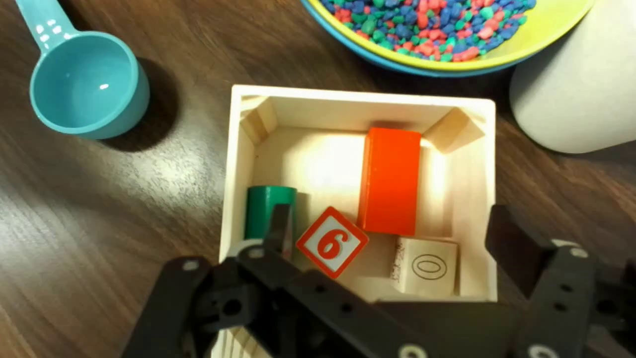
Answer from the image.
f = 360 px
**Question:** Guess the length of the block at 387,207.
a: 28 millimetres
b: 59 millimetres
**Answer:** b

**Question:** What does the block at 387,207 measure across?
a: 21 millimetres
b: 32 millimetres
**Answer:** b

